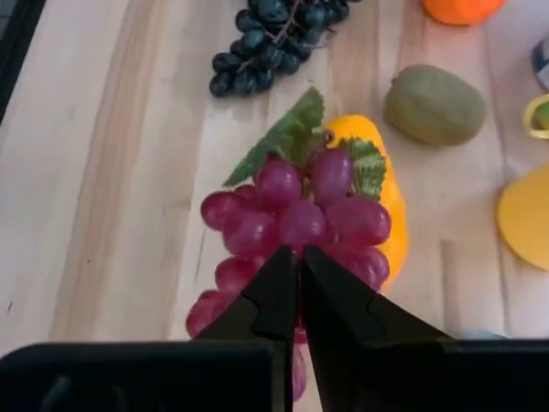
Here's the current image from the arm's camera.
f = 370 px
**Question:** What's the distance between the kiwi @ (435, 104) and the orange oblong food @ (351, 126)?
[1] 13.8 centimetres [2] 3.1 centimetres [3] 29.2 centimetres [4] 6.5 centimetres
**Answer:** [4] 6.5 centimetres

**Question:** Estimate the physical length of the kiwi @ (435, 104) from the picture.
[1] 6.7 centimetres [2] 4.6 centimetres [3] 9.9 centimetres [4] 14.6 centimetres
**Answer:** [1] 6.7 centimetres

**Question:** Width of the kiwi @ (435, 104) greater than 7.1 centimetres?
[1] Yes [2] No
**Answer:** [2] No

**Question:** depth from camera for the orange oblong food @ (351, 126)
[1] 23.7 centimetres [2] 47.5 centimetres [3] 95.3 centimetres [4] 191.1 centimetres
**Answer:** [1] 23.7 centimetres

